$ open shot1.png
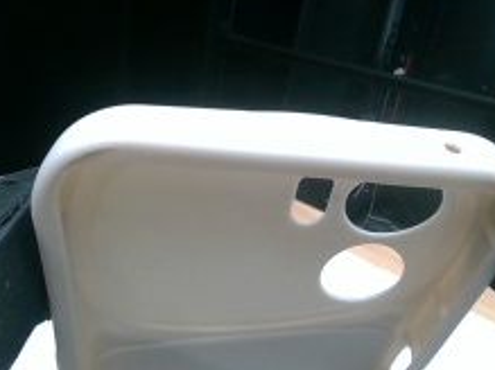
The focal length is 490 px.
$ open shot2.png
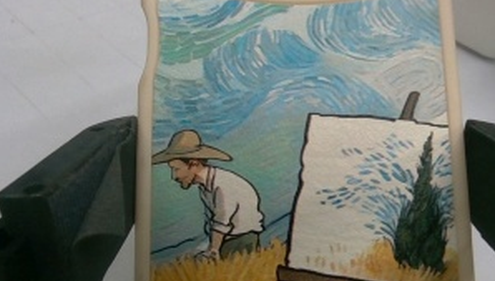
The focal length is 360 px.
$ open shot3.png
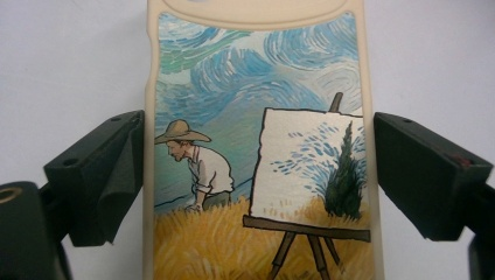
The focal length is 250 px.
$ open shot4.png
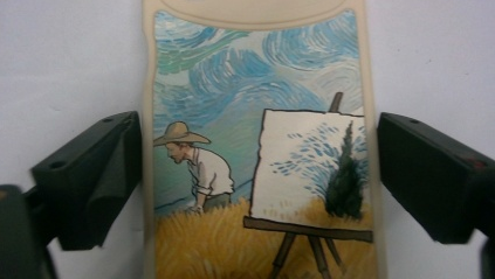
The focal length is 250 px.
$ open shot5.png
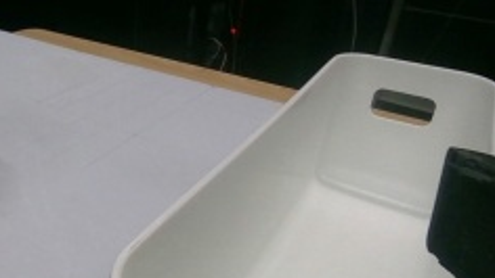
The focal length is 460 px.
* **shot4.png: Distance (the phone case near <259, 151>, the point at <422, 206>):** 4.9 cm
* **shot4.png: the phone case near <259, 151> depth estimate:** 7.8 cm
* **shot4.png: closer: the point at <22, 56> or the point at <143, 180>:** The point at <143, 180>
